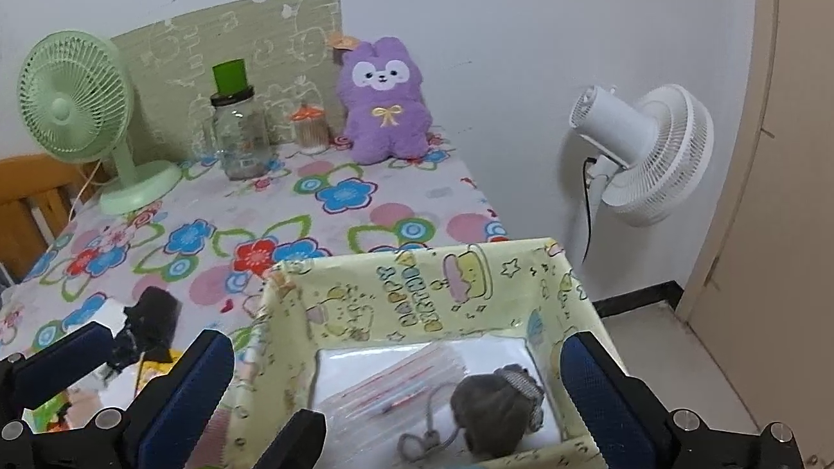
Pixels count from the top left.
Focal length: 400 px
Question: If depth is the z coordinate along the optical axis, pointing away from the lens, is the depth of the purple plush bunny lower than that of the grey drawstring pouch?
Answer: no

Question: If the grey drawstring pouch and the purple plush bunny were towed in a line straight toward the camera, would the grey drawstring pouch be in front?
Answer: yes

